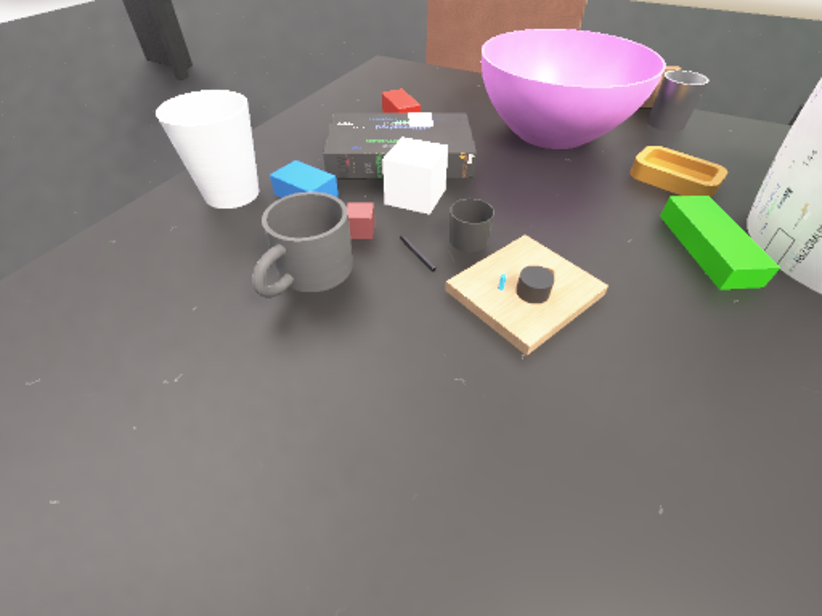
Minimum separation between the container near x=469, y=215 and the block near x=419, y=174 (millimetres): 38
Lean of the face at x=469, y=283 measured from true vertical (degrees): 90
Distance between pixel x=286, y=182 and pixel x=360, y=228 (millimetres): 107
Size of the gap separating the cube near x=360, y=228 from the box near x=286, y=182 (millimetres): 45
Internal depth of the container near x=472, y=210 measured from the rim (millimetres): 29
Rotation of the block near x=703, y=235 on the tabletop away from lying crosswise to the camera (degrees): 85
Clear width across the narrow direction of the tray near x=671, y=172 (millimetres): 41
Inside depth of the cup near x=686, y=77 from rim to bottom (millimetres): 56
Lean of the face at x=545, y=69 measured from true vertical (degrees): 30
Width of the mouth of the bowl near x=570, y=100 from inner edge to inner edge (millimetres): 213
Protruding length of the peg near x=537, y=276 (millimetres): 18
